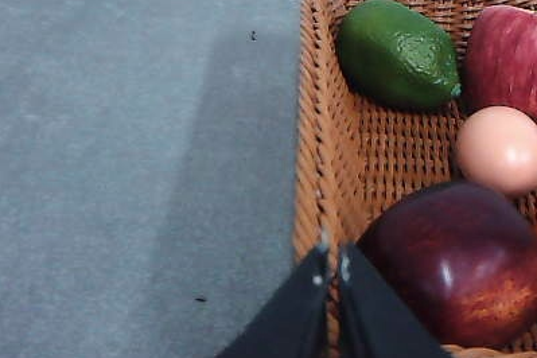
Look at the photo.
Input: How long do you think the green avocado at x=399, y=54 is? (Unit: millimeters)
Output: about 82 mm
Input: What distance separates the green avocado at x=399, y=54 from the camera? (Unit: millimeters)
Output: about 347 mm
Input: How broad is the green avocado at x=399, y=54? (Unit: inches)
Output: about 2.3 in
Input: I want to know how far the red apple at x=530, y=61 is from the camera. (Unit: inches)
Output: about 13.0 in
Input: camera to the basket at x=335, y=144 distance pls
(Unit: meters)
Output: about 0.260 m
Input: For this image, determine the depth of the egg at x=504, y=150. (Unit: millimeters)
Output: about 287 mm
